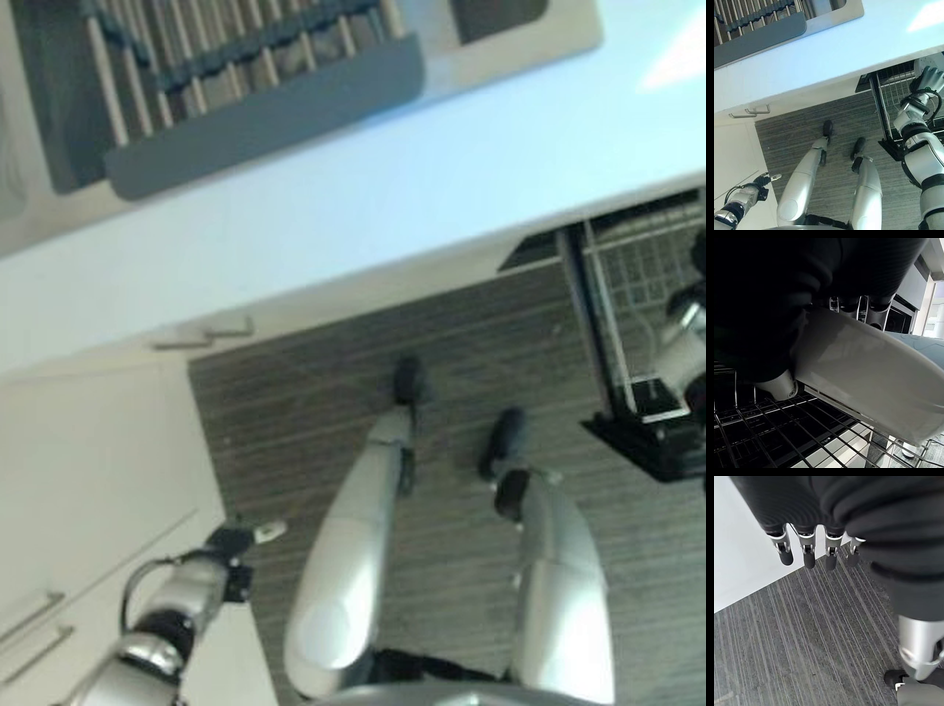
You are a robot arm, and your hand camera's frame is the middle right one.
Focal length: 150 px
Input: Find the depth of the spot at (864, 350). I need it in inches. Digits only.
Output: 3.1
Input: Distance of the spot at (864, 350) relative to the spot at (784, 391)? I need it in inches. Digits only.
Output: 2.2
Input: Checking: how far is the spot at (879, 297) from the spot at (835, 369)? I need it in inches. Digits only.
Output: 2.0
